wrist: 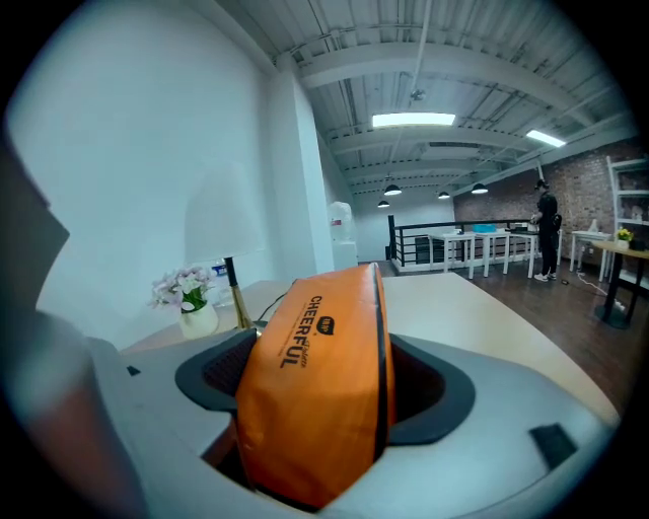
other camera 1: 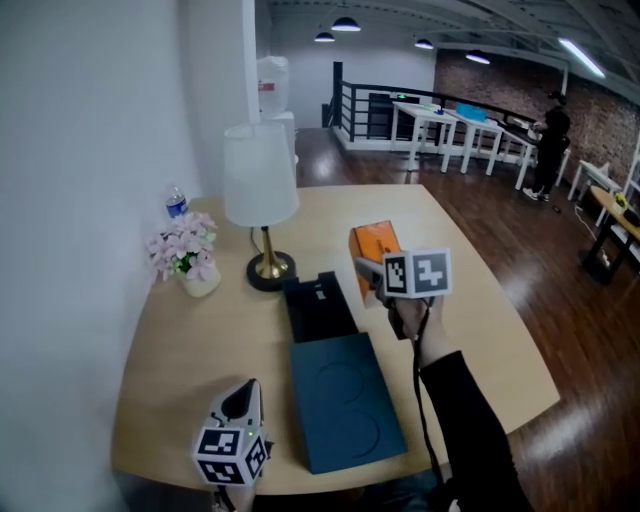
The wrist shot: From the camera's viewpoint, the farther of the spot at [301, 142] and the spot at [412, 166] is the spot at [412, 166].
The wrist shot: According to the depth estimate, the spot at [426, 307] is 37 centimeters from the camera.
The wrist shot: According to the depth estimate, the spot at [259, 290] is 69 centimeters from the camera.
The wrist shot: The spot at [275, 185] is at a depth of 106 centimeters.
